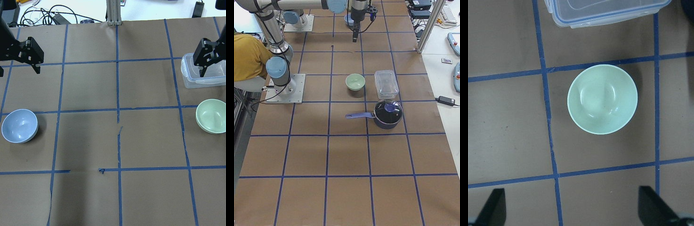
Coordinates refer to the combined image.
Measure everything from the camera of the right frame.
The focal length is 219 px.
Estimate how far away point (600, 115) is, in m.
0.47
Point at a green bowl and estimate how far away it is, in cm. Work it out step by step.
Position in the image: (601, 99)
Edge pixels: (567, 99), (637, 99)
Apparent size = 637 - 567 = 70 px
Actual size ≈ 13.5 cm
Distance from the camera = focal length * actual size / apparent size = 219 * 13.5 / 70 = 42.2 cm
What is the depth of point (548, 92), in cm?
46.5
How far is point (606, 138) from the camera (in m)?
0.49
